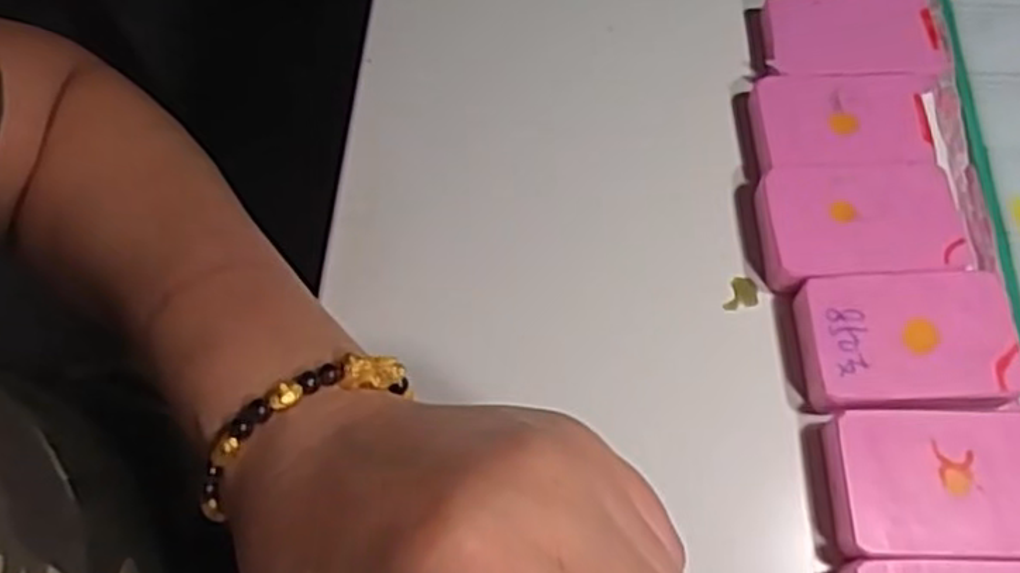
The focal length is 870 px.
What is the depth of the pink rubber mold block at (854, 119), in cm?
36.0
